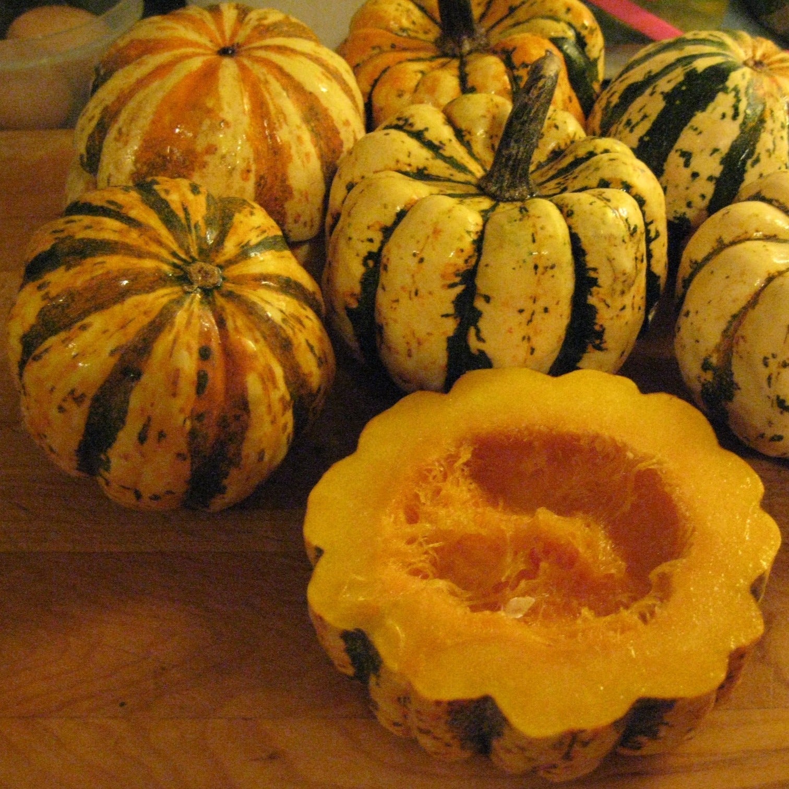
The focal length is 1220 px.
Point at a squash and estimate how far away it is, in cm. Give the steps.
Pixel: (540, 570)
Edges: (311, 562), (765, 573)
Apparent size = sqrt((765 - 311)^2 + (573 - 562)^2) = 454 px
True size: about 11.6 cm
Depth = focal length * true size / apparent size = 1220 * 11.6 / 454 = 31.2 cm
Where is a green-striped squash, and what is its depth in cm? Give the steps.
Pixel: (491, 242)
Edges: (327, 252), (664, 230)
Apparent size = sqrt((664 - 327)^2 + (252 - 230)^2) = 338 px
True size: about 9.8 cm
Depth = focal length * true size / apparent size = 1220 * 9.8 / 338 = 35.4 cm
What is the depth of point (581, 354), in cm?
36.8
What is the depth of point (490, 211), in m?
0.35
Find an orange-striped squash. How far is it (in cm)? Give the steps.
Pixel: (166, 343)
Edges: (88, 194), (247, 494)
Apparent size = sqrt((247 - 88)^2 + (494 - 194)^2) = 340 px
True size: about 9.2 cm
Depth = focal length * true size / apparent size = 1220 * 9.2 / 340 = 33.0 cm
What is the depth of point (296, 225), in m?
0.40
